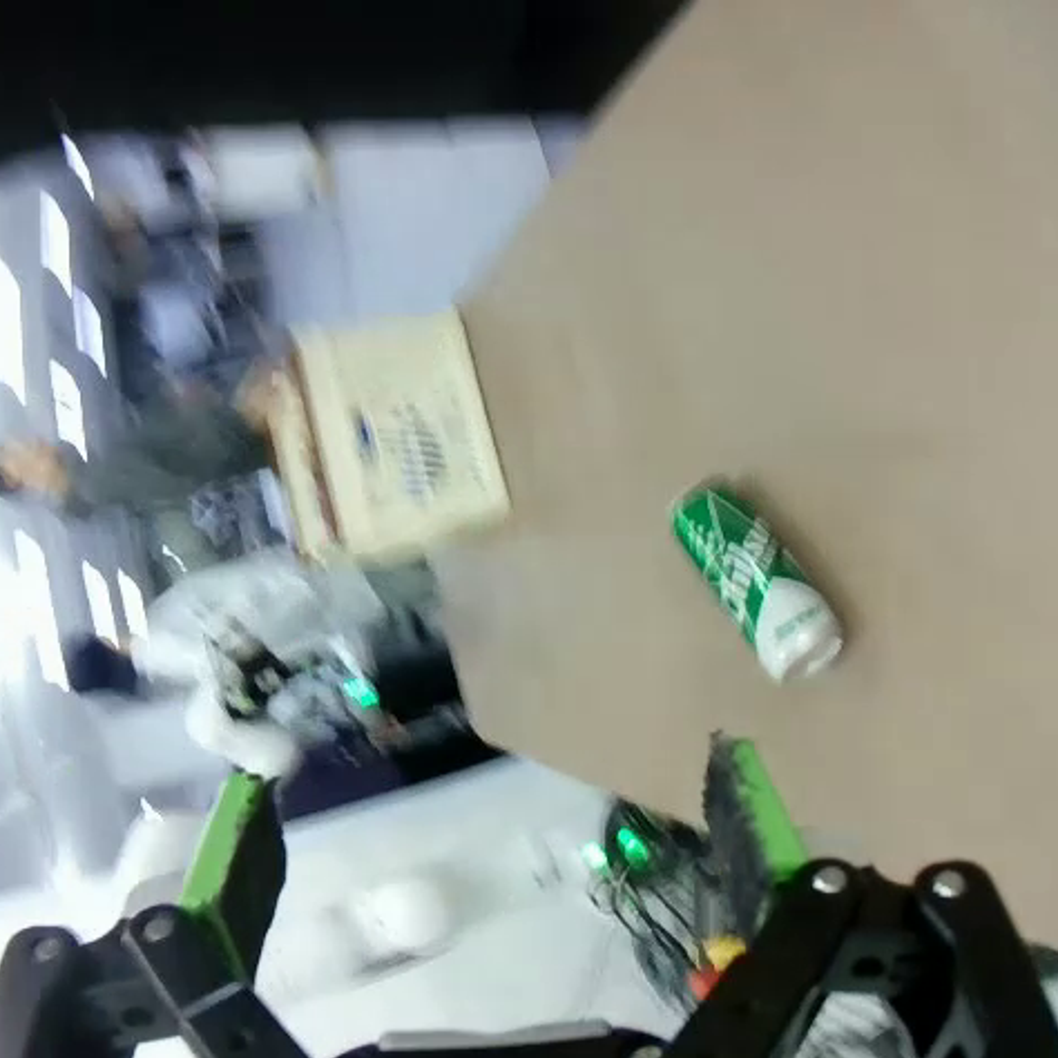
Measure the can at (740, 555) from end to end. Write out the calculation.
True size ≈ 14.0 cm
Edges: (694, 487), (818, 670)
Size in pixels = √((818 - 694)² + (670 - 487)²) = 221 px
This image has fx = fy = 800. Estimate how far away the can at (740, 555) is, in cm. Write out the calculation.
Distance = focal length × true size / size in pixels = 800 × 14.0 / 221 = 50.7 cm
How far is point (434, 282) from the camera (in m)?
2.603
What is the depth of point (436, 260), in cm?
254.2
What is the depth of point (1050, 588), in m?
0.308
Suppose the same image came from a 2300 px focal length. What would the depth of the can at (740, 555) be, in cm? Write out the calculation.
Distance = focal length × true size / size in pixels = 2300 × 14.0 / 221 = 145.7 cm
